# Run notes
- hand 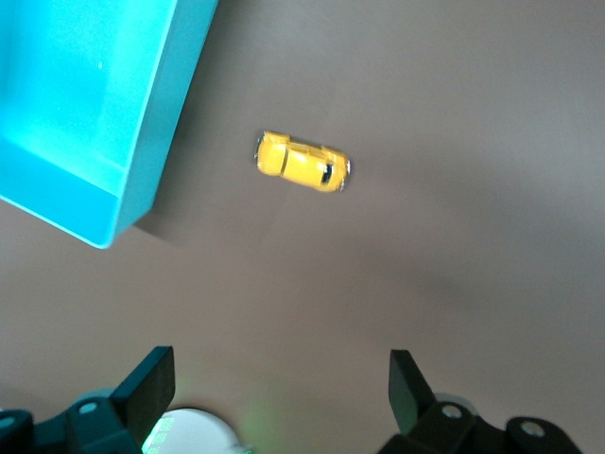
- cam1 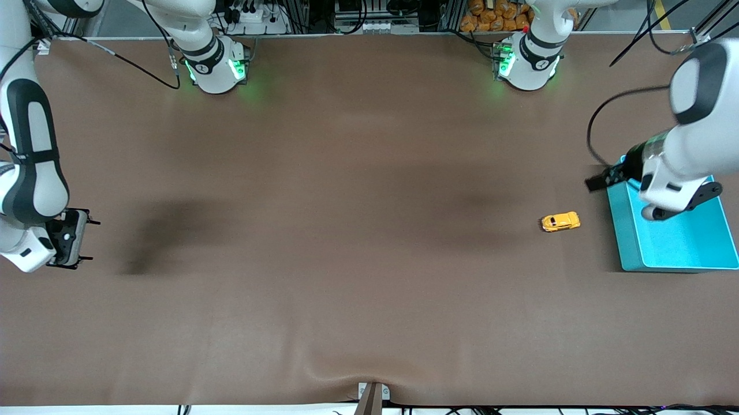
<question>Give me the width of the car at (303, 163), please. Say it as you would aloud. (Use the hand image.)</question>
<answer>Five centimetres.</answer>
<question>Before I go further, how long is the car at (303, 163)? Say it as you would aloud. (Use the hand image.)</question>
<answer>Eleven centimetres.</answer>
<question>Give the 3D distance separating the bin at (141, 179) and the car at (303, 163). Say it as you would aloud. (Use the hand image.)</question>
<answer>Nineteen centimetres.</answer>
